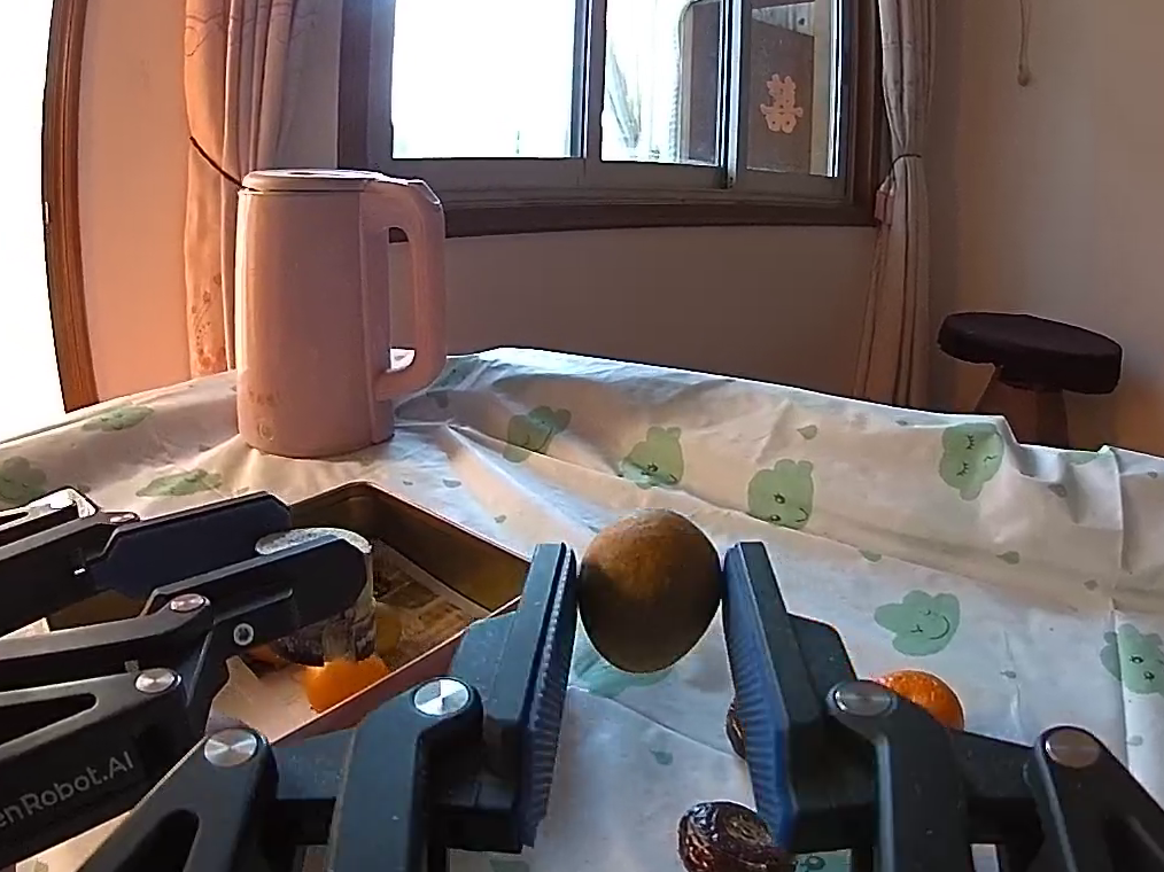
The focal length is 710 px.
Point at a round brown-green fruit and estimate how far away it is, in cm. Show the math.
Pixel: (650, 585)
Edge pixels: (591, 643), (701, 533)
Size in the image = √((701 - 591)² + (643 - 533)²) = 156 px
True size ≈ 2.7 cm
Distance from the camera = focal length · true size / size in the image = 710 · 2.7 / 156 = 12.3 cm
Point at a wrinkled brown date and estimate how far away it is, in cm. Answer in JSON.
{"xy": [727, 850], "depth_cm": 17.5}
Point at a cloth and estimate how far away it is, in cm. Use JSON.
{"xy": [1161, 606], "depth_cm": 30.8}
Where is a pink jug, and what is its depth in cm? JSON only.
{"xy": [325, 373], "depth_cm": 49.5}
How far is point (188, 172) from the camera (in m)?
0.924
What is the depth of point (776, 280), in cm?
204.5
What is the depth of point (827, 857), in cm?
19.3
